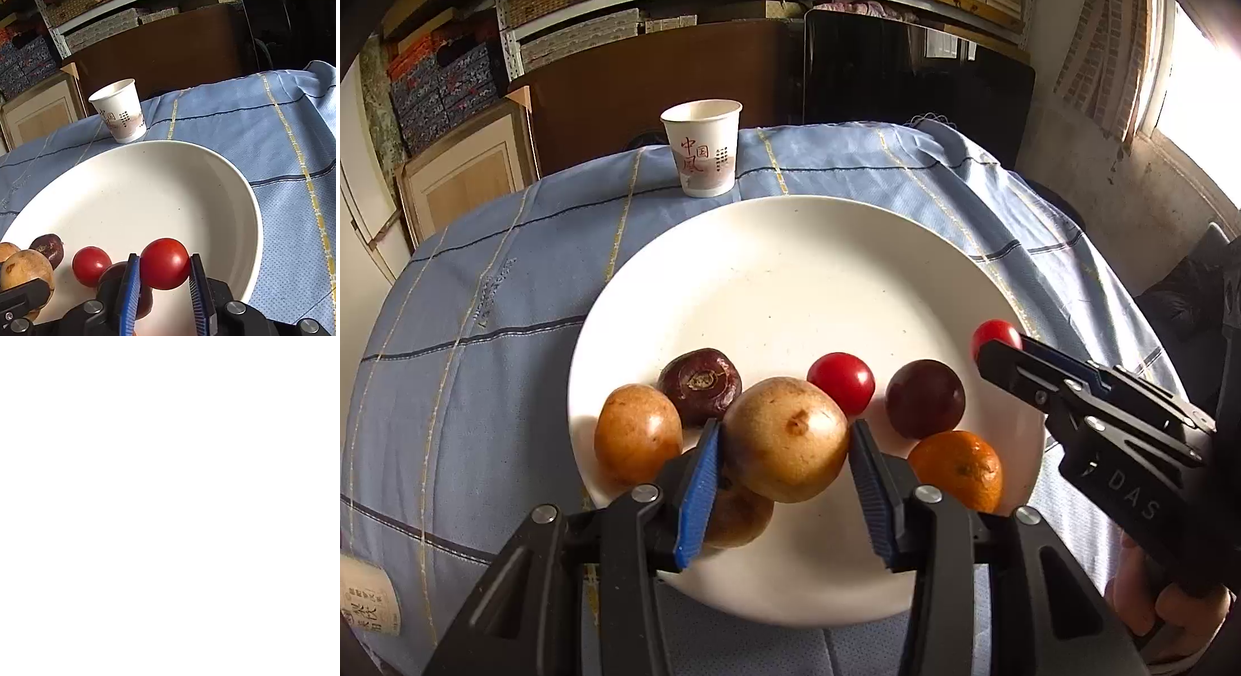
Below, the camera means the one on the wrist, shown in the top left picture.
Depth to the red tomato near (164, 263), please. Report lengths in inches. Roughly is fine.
4 in
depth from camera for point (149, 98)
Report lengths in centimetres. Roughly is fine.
120 cm
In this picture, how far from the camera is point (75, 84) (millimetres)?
1147 mm
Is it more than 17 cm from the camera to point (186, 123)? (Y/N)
Y
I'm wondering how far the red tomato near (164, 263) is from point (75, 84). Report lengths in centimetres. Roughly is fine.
123 cm
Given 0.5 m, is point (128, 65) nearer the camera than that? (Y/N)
N
